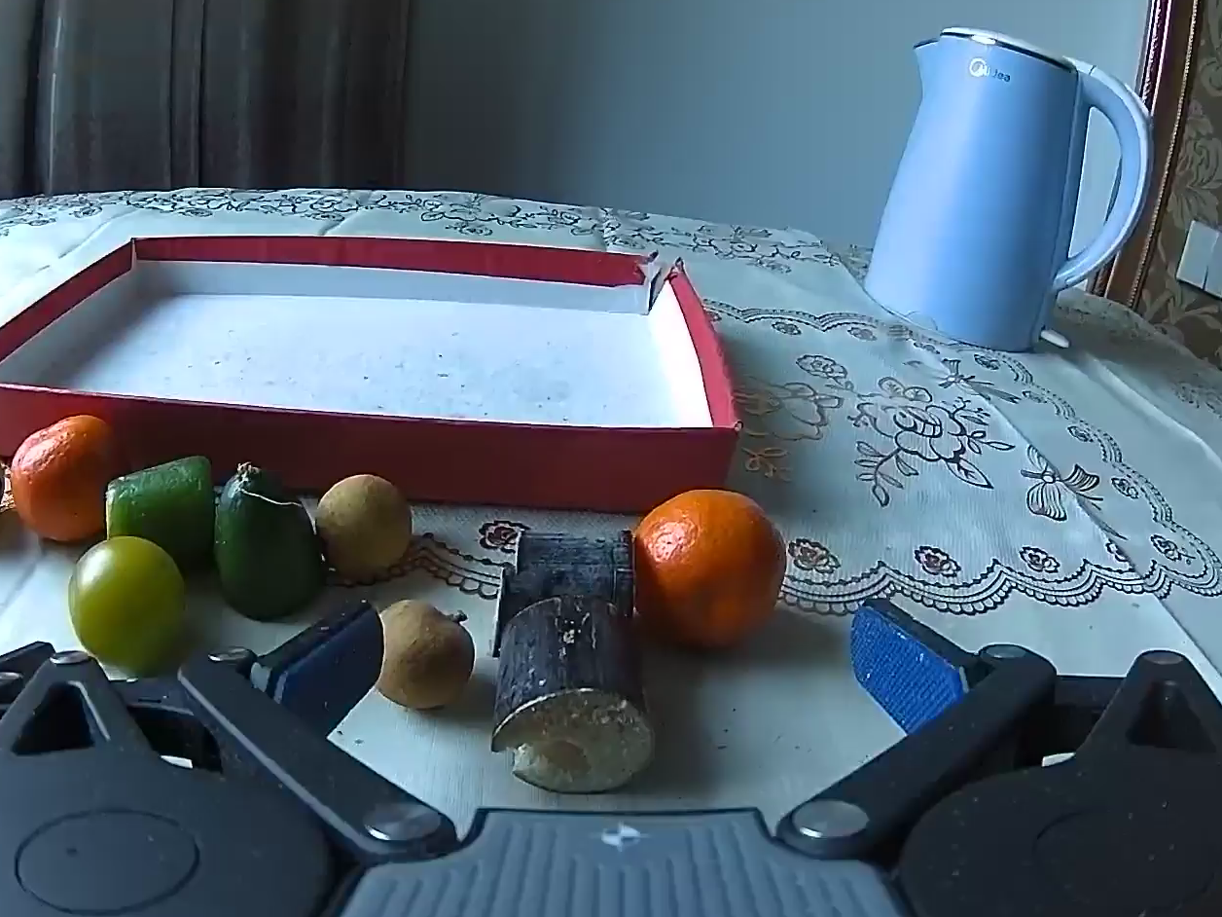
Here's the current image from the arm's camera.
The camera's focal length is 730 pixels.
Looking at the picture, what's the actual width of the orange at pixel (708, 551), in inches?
Best guess: 1.5 inches.
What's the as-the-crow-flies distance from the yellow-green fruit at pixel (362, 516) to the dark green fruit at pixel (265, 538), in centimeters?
I get 3.0 centimeters.
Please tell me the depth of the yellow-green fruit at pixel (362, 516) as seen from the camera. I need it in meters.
It's about 0.197 meters away.
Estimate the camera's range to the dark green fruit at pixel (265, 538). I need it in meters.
It's about 0.177 meters away.
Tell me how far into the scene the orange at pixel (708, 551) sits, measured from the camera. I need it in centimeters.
The orange at pixel (708, 551) sits about 18.1 centimeters away.
